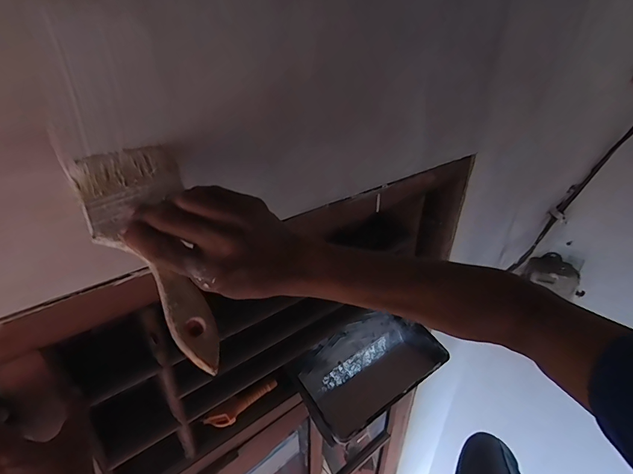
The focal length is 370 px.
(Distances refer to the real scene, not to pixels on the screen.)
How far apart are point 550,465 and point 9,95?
1900mm

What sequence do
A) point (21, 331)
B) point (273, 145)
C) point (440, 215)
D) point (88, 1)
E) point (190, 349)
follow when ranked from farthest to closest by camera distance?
1. point (440, 215)
2. point (273, 145)
3. point (21, 331)
4. point (88, 1)
5. point (190, 349)

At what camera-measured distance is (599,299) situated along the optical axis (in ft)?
3.43

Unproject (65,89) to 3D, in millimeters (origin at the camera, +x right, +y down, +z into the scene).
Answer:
(-176, -103, 267)

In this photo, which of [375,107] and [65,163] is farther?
[375,107]

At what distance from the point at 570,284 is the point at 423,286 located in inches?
32.16

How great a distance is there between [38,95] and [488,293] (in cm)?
37.9

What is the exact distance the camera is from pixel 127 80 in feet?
0.94

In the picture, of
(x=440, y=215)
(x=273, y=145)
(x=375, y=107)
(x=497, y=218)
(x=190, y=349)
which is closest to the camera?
(x=190, y=349)

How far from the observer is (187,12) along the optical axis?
0.30 meters

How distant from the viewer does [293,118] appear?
41.3cm

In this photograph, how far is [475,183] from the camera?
1019mm

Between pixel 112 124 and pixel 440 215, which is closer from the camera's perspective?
pixel 112 124

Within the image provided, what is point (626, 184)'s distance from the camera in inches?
33.32

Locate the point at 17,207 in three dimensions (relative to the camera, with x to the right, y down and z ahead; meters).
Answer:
(-0.216, -0.022, 0.276)

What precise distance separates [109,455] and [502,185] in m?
0.99

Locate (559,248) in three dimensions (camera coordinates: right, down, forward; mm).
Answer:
(650, 30, 983)

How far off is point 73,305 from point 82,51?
21.2 cm

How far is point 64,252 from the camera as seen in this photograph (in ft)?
1.01

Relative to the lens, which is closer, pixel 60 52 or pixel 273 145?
pixel 60 52

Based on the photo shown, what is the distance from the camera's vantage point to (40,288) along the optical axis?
31.5 cm

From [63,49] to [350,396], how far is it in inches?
37.35

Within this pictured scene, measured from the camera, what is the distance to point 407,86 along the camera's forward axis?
467mm
